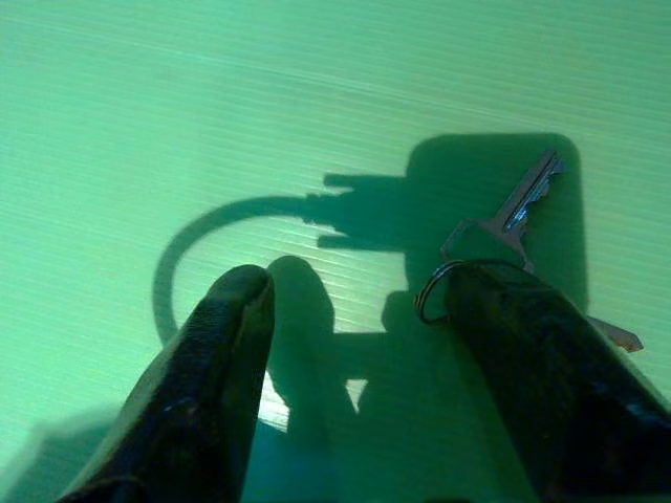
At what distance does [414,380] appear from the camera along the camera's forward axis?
4.30 inches

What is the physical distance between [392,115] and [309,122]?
24 mm

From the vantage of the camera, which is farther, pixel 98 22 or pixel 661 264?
pixel 98 22

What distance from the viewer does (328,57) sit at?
0.123 metres

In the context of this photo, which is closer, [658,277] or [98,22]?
[658,277]

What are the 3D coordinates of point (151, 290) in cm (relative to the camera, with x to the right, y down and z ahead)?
(-5.3, 1.1, 12.1)

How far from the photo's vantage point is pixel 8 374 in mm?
123

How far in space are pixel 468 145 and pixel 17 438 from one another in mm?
153

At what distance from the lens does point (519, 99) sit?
116 mm

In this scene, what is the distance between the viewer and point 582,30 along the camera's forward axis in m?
0.117

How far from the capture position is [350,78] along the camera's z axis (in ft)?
0.402

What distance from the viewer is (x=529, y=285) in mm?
78

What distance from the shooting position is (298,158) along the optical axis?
4.78 inches

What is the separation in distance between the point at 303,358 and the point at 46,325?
78 millimetres

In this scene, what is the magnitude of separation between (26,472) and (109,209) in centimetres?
7.8

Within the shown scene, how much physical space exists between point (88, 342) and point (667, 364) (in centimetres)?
15.5

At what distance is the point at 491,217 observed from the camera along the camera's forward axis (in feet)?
0.369

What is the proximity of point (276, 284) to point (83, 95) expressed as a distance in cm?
8.6

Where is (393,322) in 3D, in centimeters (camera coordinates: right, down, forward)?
(1.5, 1.9, 11.2)

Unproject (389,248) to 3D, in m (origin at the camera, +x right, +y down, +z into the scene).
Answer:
(0.015, -0.001, 0.115)
